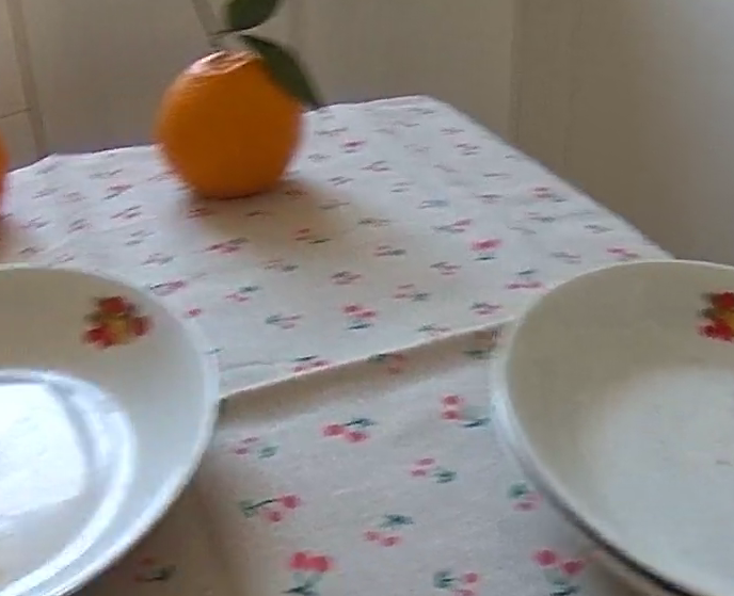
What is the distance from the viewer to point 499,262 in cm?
38.5

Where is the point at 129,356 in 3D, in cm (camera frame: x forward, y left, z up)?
(28.6, 8.8, -2.1)

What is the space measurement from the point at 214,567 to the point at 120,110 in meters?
0.959

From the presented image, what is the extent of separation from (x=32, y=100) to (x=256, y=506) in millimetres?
930

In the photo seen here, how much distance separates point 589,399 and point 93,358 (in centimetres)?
18.6

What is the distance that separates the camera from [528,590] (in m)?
0.220

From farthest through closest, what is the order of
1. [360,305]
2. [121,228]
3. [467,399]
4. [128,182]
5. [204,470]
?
[128,182] > [121,228] > [360,305] > [467,399] > [204,470]

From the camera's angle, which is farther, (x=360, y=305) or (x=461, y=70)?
(x=461, y=70)

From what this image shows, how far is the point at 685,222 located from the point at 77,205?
2.699 feet

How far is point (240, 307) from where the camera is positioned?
1.142 ft

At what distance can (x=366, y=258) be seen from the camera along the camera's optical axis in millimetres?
388

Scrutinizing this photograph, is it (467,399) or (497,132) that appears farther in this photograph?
(497,132)

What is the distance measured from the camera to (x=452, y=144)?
52.1 cm

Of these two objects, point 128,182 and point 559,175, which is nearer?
point 128,182

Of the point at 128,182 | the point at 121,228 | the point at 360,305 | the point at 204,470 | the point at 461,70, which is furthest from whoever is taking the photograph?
the point at 461,70

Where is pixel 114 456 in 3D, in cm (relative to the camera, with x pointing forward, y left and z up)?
(26.0, 8.7, -5.3)

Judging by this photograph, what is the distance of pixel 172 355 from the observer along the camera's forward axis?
0.272m

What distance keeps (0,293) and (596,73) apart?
1000 mm

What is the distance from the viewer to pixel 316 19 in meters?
1.115

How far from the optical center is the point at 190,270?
14.75 inches

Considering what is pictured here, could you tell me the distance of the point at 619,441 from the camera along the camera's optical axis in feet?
0.847

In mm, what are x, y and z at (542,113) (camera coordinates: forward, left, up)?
(1262, -288, 307)

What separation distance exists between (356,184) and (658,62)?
0.697 m
